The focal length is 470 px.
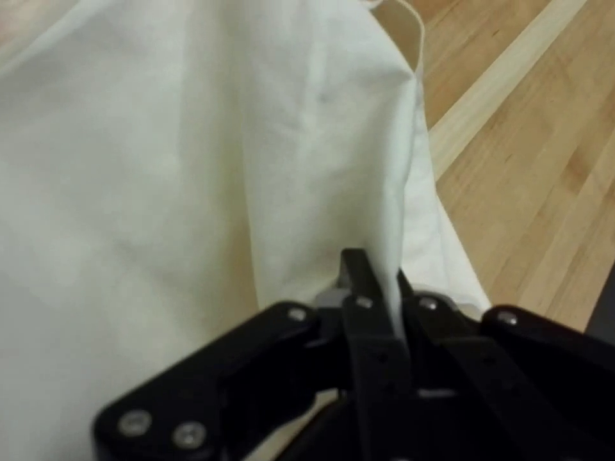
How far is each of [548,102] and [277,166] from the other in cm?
29.0

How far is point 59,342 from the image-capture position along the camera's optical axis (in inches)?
6.94

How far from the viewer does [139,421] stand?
8.1 cm

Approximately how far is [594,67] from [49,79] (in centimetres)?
45.8

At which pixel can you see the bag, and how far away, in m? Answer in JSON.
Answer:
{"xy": [100, 211], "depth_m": 0.189}

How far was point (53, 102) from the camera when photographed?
0.599 ft

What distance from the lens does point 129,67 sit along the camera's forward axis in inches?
7.72

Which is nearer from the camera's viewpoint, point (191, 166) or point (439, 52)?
point (191, 166)

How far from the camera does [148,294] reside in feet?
0.638

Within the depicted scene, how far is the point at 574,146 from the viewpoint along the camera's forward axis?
0.400 m

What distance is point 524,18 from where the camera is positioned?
0.385 m

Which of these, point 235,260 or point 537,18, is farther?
point 537,18

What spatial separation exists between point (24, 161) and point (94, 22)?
0.206 ft

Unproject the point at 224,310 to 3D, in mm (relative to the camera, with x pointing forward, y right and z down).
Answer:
(205, -36, 35)

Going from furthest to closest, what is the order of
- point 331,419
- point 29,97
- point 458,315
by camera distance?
point 29,97 → point 458,315 → point 331,419

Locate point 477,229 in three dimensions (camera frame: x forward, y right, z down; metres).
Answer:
(0.312, 0.111, -0.001)

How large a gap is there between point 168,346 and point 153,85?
112 millimetres

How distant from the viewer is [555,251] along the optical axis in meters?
0.359
